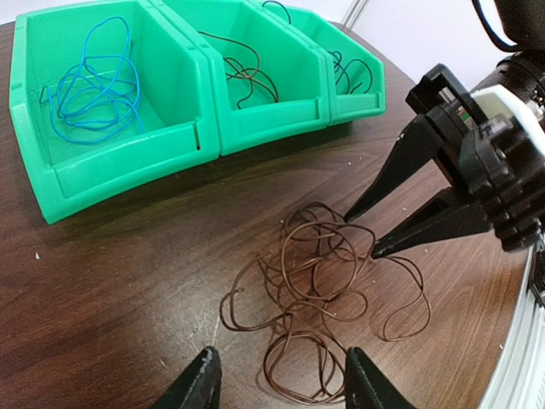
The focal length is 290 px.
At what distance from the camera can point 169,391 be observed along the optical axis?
2.43 inches

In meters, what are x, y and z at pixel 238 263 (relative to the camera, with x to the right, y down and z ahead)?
(-0.027, 0.033, 0.182)

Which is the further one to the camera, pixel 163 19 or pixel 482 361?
pixel 482 361

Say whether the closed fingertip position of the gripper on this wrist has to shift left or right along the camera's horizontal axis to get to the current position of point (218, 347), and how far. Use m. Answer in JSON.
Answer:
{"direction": "left", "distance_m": 0.036}

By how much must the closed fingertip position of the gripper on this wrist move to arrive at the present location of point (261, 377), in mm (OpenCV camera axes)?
(-12, 42, 53)

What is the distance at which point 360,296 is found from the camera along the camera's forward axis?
202mm

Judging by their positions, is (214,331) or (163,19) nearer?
(214,331)

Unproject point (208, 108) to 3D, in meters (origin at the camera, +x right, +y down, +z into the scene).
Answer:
(-0.046, -0.066, 0.171)

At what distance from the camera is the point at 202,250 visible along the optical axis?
0.178 m

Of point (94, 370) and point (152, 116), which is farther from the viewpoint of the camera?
point (152, 116)

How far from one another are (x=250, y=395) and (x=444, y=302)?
7.74 inches

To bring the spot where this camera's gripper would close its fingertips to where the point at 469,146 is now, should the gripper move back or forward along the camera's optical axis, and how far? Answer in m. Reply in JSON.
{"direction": "back", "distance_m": 0.025}

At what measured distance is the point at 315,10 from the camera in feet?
1.986

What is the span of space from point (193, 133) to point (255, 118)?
0.051 m

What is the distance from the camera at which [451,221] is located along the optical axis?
138mm

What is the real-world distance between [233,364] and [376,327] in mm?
108

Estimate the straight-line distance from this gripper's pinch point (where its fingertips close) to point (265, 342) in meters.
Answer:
0.071

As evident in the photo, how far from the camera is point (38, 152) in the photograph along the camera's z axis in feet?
0.355

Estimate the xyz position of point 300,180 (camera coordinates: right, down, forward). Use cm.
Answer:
(1.7, -2.8, 24.6)

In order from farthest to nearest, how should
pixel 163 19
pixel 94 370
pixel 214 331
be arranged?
pixel 163 19
pixel 214 331
pixel 94 370

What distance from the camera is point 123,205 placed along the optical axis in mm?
172

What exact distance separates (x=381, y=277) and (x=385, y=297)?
0.058ft

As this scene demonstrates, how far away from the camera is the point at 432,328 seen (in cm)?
20.9

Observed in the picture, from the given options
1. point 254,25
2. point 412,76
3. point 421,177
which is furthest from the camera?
point 412,76

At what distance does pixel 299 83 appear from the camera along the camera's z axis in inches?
9.97

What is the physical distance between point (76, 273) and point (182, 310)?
0.068 meters

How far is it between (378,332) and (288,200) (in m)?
0.124
